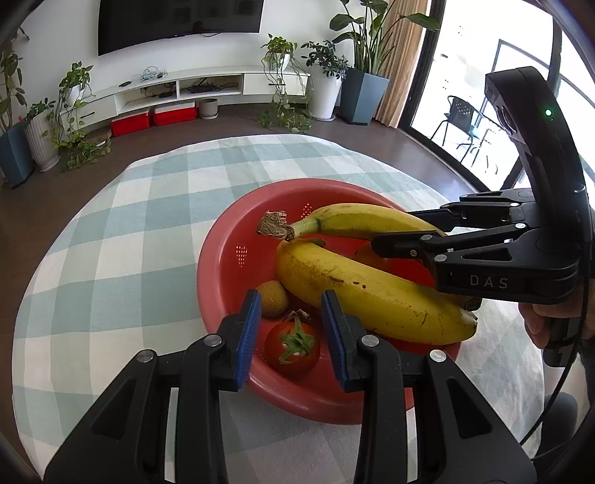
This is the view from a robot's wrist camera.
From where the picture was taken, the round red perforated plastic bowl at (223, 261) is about 14.1 centimeters away.
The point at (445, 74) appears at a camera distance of 172.9 centimeters.
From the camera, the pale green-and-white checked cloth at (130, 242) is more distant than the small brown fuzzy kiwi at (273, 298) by 4.1 centimeters.
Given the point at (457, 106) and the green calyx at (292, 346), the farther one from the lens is the point at (457, 106).
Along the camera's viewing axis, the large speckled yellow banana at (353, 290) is 12.2 centimeters out.
